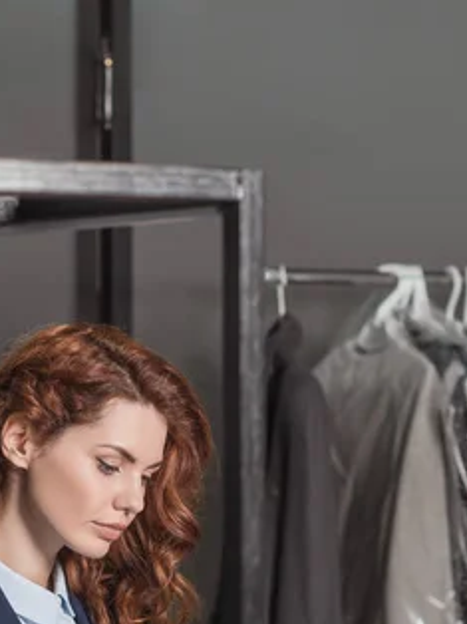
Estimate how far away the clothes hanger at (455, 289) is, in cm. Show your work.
Edges: (454, 265), (453, 321)
Physical span ≈ 10.4 cm
Span in pixels = √((454 - 453)² + (321 - 265)²) = 56 px
Focal length ≈ 2130 px
Depth = focal length · physical span / span in pixels = 2130 · 10.4 / 56 = 395.6 cm
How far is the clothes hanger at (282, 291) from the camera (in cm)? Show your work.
Edges: (283, 265), (280, 316)
Physical span ≈ 9.4 cm
Span in pixels = √((283 - 280)² + (316 - 265)²) = 51 px
Depth = focal length · physical span / span in pixels = 2130 · 9.4 / 51 = 392.6 cm
